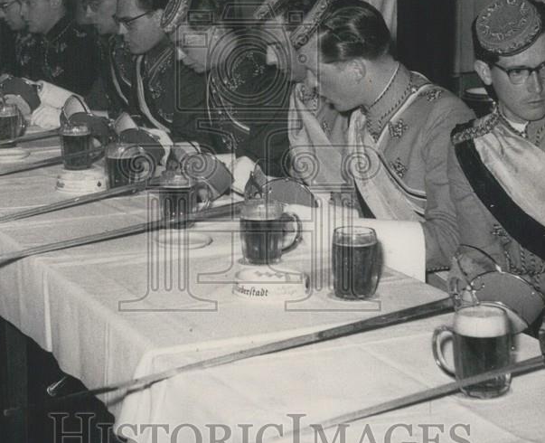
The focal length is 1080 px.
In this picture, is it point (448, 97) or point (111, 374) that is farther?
point (448, 97)

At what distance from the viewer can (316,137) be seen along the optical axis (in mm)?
3212

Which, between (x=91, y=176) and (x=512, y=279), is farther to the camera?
(x=91, y=176)

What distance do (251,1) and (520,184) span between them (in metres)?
3.02

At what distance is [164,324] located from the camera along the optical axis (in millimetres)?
1660

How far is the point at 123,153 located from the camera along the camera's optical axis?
2.58 meters

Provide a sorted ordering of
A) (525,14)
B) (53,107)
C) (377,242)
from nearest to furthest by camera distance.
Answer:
(377,242) < (525,14) < (53,107)

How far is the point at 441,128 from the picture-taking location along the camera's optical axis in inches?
108

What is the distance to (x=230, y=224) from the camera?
7.53ft

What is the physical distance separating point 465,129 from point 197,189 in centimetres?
63

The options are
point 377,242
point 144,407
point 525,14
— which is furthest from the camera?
point 525,14

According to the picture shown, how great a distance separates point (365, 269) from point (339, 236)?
69 millimetres

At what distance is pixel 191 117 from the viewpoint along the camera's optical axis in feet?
12.3

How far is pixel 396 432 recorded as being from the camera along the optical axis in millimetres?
1269

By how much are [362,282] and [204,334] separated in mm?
298

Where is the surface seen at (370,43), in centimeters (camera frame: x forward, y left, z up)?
(276, -25, 46)

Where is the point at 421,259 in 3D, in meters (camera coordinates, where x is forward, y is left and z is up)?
(2.02, -0.28, -0.07)

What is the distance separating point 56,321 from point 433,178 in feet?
3.74

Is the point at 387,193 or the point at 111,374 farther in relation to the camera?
the point at 387,193

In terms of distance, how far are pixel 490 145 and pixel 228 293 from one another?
875 mm

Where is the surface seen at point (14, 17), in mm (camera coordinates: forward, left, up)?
(5387, 1309, 1031)

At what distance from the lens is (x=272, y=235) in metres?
1.96

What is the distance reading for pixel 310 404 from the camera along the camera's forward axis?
134 cm
